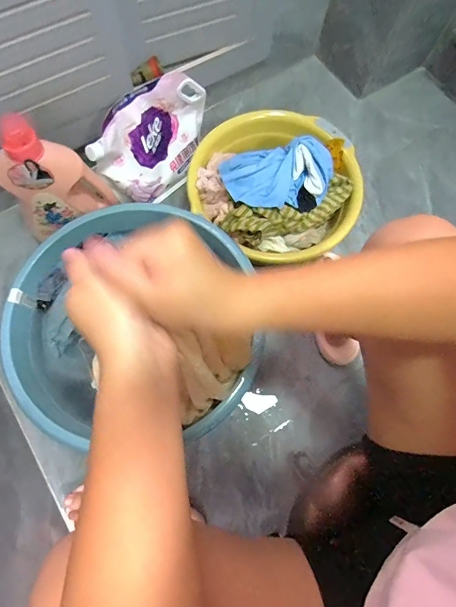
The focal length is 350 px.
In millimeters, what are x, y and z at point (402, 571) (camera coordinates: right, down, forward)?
(123, 189, 244)

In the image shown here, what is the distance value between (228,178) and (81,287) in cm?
52.1

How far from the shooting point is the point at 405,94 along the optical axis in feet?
3.620

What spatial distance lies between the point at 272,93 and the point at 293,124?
320 millimetres

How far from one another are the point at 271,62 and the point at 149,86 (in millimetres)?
492

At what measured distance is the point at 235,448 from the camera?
0.746 meters

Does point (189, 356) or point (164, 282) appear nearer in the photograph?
point (164, 282)

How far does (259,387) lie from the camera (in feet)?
2.483

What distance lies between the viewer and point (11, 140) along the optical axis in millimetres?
568

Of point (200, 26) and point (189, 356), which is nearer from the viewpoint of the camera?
point (189, 356)

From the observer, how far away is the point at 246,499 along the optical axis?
716 mm

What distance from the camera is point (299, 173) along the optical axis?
706mm

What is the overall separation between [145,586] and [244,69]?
1149mm

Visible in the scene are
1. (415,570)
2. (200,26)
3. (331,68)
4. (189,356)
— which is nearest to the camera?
(415,570)

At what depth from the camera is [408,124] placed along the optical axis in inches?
43.49

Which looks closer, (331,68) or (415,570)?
(415,570)

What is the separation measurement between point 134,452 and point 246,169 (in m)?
0.596

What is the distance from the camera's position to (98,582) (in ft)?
0.639

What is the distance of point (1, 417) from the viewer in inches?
26.51

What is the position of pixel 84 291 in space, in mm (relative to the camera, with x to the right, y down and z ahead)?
(-99, -8, 241)

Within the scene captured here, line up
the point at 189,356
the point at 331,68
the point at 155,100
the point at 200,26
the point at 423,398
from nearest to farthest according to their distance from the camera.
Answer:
the point at 189,356, the point at 423,398, the point at 155,100, the point at 200,26, the point at 331,68

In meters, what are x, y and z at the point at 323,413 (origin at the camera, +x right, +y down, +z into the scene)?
(0.202, 0.234, 0.736)

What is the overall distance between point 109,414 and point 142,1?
3.225 feet
